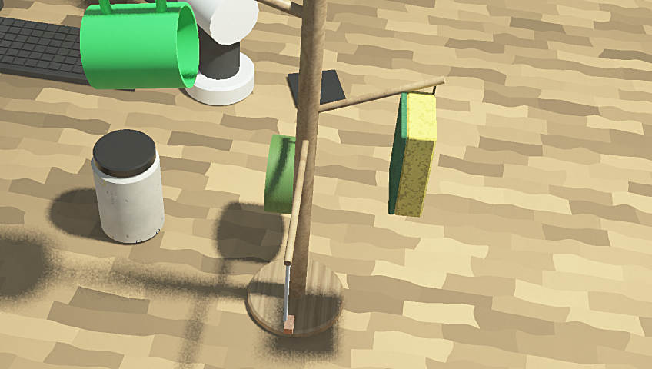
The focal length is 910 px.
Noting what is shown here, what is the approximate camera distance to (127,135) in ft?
3.765

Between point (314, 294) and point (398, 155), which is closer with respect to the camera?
point (398, 155)

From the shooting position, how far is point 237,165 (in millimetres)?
1317

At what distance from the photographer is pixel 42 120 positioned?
4.461 feet

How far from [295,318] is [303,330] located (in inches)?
0.76

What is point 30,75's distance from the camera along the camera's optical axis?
142.5 cm

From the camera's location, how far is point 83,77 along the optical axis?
1.416 meters

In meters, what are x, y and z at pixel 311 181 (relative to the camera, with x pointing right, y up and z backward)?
(-0.016, 0.004, -0.992)

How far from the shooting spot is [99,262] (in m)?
1.173

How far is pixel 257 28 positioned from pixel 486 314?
67.7 cm

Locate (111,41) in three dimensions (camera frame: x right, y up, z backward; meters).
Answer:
(-0.202, 0.134, -0.855)

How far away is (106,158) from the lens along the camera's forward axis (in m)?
1.116

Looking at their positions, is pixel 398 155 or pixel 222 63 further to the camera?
pixel 222 63

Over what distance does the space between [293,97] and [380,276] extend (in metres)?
0.379

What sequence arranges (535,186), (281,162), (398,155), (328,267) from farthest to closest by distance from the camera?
(535,186), (328,267), (281,162), (398,155)

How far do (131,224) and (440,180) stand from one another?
17.60 inches

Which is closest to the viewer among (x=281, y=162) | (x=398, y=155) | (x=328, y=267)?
(x=398, y=155)

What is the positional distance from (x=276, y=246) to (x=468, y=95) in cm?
45.1

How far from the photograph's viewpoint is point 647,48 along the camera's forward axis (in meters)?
1.592

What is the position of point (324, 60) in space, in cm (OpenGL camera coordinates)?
(-0.3, 20.6, -150.9)

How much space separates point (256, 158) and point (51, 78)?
1.193 ft

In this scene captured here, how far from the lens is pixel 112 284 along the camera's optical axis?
1.149 metres
